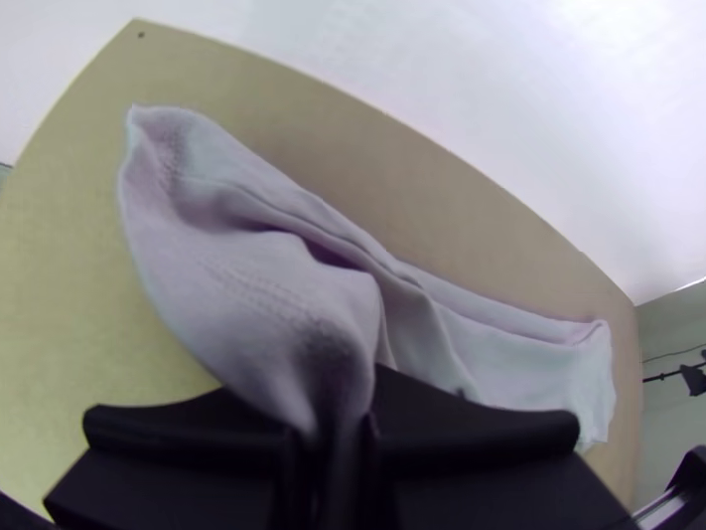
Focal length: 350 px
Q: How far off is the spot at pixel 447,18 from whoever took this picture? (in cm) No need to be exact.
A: 24cm
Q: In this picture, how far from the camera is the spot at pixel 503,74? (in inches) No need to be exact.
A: 12in
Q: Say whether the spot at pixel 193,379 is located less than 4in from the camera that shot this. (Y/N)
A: N
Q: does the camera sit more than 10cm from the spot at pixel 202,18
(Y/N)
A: Y
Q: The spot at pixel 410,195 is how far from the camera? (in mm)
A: 308mm
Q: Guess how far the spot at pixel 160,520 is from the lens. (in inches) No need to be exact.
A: 1in
